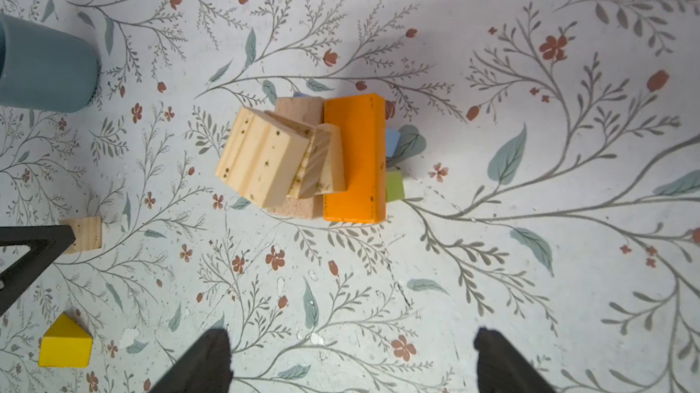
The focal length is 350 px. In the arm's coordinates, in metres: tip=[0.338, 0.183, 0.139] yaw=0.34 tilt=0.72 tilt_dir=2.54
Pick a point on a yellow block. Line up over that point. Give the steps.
Yellow block: pixel (65, 349)
Spot straight below the gripper: (446, 261)
Offset right in the picture ≈ -0.361 m
Offset up in the picture ≈ -0.105 m
Picture right, in the arm's axes = (cos(yaw), sin(yaw)) = (cos(0.34), sin(0.34)) = (0.943, 0.333)
Picture up, in the arm's axes = (-sin(yaw), cos(yaw)) = (-0.333, 0.943)
Move = offset right × picture right + offset up × picture up = -0.361 × (0.943, 0.333) + (-0.105) × (-0.333, 0.943) = (-0.305, -0.219) m
Target = tip + move = (0.338, 0.183) + (-0.305, -0.219) = (0.033, -0.036) m
Distance to move = √((-0.305)² + (-0.219)²) = 0.375 m
Lined up before the move (within 0.02 m)? 0.375 ≥ 0.02, so no
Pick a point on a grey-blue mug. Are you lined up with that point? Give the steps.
Grey-blue mug: pixel (34, 66)
Spot straight below the gripper: (446, 261)
Offset right in the picture ≈ -0.340 m
Offset up in the picture ≈ 0.140 m
Picture right, in the arm's axes = (cos(yaw), sin(yaw)) = (cos(0.34), sin(0.34)) = (0.943, 0.333)
Picture up, in the arm's axes = (-sin(yaw), cos(yaw)) = (-0.333, 0.943)
Move = offset right × picture right + offset up × picture up = -0.340 × (0.943, 0.333) + 0.140 × (-0.333, 0.943) = (-0.367, 0.019) m
Target = tip + move = (0.338, 0.183) + (-0.367, 0.019) = (-0.029, 0.202) m
Distance to move = √((-0.367)² + 0.019²) = 0.367 m
Lined up (within 0.02 m)? 0.367 ≥ 0.02, so no
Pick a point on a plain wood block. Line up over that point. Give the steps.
Plain wood block: pixel (86, 227)
Spot straight below the gripper: (446, 261)
Offset right in the picture ≈ -0.337 m
Offset up in the picture ≈ 0.005 m
Picture right, in the arm's axes = (cos(yaw), sin(yaw)) = (cos(0.34), sin(0.34)) = (0.943, 0.333)
Picture up, in the arm's axes = (-sin(yaw), cos(yaw)) = (-0.333, 0.943)
Move = offset right × picture right + offset up × picture up = -0.337 × (0.943, 0.333) + 0.005 × (-0.333, 0.943) = (-0.319, -0.108) m
Target = tip + move = (0.338, 0.183) + (-0.319, -0.108) = (0.019, 0.075) m
Distance to move = √((-0.319)² + (-0.108)²) = 0.337 m
Lined up before the move (within 0.02 m)? 0.337 ≥ 0.02, so no
